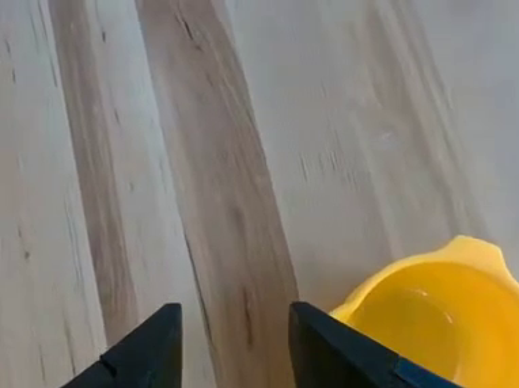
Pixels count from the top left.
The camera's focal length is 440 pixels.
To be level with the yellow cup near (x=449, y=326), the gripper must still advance 7 centimetres.
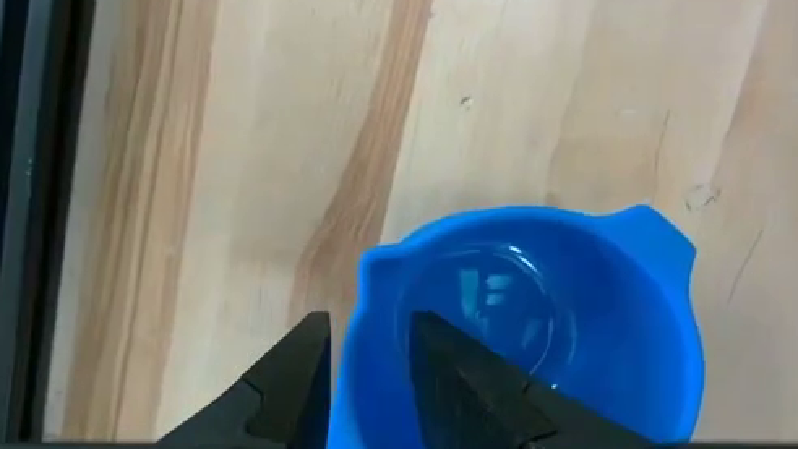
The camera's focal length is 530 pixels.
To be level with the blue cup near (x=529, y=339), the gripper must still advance 3 centimetres.
